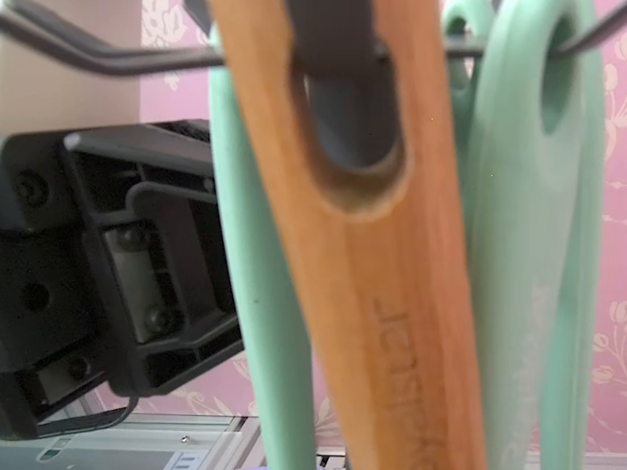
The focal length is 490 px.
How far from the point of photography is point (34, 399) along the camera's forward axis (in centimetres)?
14.1

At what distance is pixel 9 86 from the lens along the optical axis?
15.1 cm

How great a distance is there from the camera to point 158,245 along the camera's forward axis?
145 millimetres

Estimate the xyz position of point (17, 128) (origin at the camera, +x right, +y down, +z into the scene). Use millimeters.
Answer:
(-73, -24, 156)

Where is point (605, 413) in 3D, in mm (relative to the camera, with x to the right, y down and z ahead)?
(321, 184, 473)

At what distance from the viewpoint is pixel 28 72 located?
15.3cm

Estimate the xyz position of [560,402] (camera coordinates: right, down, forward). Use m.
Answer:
(0.047, 0.030, 0.083)

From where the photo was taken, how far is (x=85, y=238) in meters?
0.14

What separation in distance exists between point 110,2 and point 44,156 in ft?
0.18

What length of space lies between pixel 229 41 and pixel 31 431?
0.409ft

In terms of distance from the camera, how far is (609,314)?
0.43 metres

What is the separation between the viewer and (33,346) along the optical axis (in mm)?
135

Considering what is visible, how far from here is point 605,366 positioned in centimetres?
45.3

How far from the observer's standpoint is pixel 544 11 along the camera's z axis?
5.5cm
